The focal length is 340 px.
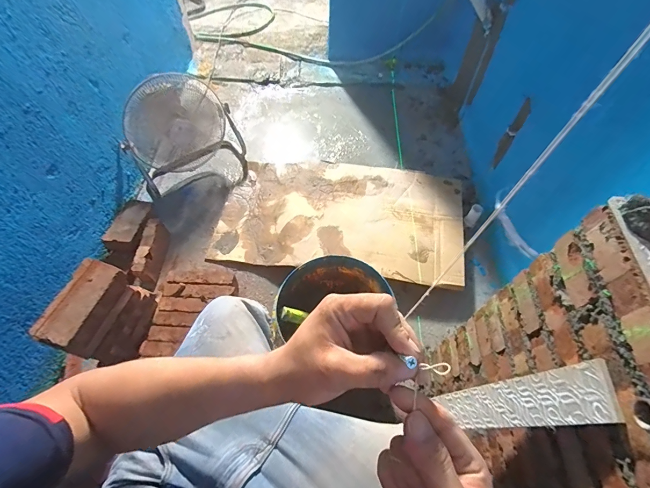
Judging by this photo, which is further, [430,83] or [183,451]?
[430,83]

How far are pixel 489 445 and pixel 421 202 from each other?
0.919 m

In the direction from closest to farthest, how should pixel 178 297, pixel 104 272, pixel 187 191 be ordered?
pixel 104 272 < pixel 178 297 < pixel 187 191

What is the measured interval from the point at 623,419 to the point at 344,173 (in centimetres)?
123.2

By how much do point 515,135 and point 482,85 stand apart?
47.3 centimetres

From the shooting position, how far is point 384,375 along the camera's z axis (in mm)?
247

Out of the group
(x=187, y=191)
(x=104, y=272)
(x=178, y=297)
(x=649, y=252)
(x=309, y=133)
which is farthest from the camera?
(x=309, y=133)

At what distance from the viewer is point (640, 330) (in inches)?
14.56

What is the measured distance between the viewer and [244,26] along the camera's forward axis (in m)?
2.292

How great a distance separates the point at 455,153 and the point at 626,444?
1492 mm

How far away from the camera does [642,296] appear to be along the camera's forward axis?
0.369 metres

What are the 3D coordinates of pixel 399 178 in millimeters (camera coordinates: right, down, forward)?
(325, -285, 1477)

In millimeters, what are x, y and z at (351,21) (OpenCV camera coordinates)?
(143, -1224, 1872)

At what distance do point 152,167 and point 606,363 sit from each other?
1655 millimetres

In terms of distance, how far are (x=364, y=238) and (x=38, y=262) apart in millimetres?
1025

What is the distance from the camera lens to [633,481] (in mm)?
371

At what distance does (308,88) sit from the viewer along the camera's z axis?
6.438 feet

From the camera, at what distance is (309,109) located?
1.852 meters

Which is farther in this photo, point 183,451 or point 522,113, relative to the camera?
point 522,113

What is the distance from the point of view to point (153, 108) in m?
1.363

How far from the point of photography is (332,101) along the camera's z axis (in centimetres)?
190.9

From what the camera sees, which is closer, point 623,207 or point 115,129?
point 623,207

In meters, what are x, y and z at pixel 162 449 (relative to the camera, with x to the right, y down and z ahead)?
(-0.248, 0.313, 0.519)
